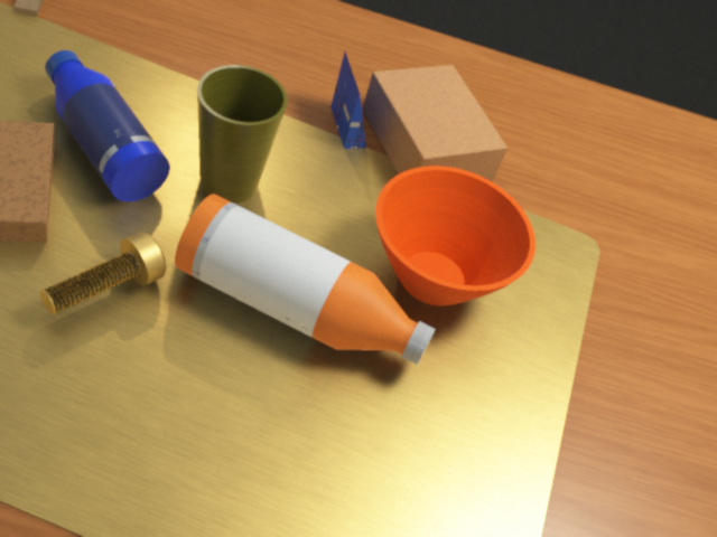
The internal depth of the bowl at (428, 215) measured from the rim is 6.4 cm.
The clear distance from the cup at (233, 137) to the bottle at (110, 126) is 2.5 cm.
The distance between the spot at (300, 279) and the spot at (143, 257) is 11.6 cm.
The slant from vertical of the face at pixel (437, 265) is 90 deg.
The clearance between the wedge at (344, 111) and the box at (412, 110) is 0.8 cm.
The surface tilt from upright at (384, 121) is 0 deg.
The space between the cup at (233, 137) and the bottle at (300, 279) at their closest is 3.2 cm.
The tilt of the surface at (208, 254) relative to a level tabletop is 59 deg.
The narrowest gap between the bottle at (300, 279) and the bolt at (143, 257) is 0.7 cm.
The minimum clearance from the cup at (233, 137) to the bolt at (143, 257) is 8.4 cm.
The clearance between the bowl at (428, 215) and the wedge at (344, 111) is 9.5 cm.
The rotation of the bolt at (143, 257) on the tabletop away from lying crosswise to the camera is 42 deg.
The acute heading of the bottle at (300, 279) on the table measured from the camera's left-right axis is 25 deg.
